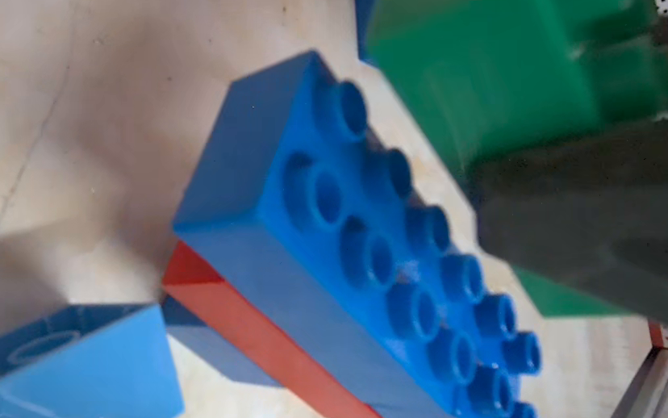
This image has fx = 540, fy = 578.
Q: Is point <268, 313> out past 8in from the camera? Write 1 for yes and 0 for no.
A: 0
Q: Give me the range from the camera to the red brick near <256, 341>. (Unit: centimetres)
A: That's 10.8cm.
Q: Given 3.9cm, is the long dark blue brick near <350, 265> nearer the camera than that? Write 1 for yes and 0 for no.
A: 0
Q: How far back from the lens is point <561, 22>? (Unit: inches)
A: That's 2.7in.
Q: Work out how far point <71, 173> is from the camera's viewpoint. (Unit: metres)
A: About 0.111m.
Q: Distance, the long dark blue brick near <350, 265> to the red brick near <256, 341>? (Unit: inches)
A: 1.3in or so.
